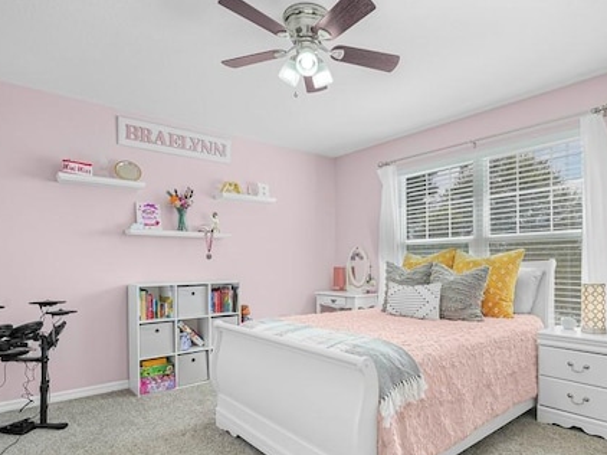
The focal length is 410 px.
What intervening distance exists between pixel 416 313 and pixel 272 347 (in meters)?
1.23

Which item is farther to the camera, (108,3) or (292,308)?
(292,308)

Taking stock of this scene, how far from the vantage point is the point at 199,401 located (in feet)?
10.8

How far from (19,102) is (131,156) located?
0.84 meters

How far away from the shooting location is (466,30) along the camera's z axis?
8.08ft

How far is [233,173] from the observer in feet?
14.9

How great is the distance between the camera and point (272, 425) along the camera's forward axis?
2165mm

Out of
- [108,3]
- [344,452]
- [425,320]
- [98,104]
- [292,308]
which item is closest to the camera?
[344,452]

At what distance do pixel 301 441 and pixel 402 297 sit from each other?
149 centimetres

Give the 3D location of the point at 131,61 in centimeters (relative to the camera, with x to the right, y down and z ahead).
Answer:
(-114, -111, 304)

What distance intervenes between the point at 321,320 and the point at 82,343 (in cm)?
212

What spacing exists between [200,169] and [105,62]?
140 cm

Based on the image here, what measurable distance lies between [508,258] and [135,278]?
3.25 m

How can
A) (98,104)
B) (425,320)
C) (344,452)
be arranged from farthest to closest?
(98,104) > (425,320) > (344,452)

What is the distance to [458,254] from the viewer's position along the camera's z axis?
11.3 ft

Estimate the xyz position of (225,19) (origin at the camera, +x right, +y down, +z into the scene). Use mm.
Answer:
(-419, -1153, 2472)

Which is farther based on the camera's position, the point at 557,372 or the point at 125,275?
the point at 125,275

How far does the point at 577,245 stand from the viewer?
9.83 feet

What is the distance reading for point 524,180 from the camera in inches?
132

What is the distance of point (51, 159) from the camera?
3.60m

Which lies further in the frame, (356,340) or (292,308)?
(292,308)

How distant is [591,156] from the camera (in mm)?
2820

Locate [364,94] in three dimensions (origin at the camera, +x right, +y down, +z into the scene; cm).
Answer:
(52, -108, 343)
